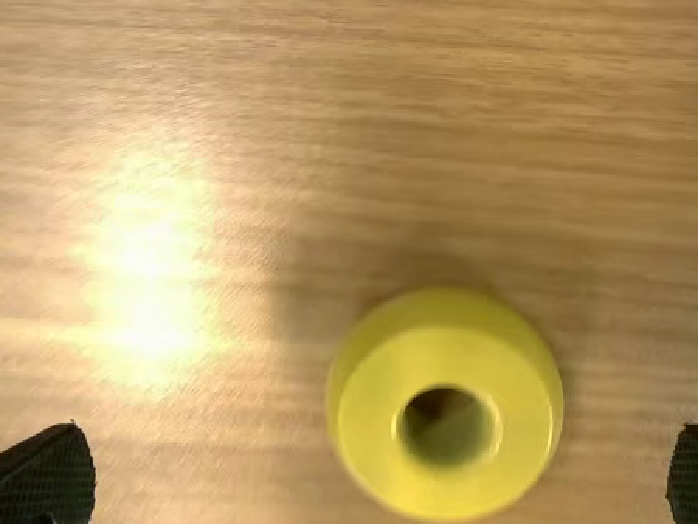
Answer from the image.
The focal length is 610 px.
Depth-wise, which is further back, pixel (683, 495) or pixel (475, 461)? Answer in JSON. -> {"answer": "pixel (475, 461)"}
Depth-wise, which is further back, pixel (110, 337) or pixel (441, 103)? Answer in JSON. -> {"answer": "pixel (110, 337)"}
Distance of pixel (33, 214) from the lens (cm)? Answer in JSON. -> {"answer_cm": 14.0}
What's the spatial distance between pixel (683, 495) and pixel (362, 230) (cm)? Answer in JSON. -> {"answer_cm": 7.6}
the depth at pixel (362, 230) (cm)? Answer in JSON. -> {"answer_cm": 13.1}
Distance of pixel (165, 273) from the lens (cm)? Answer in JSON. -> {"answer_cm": 14.0}
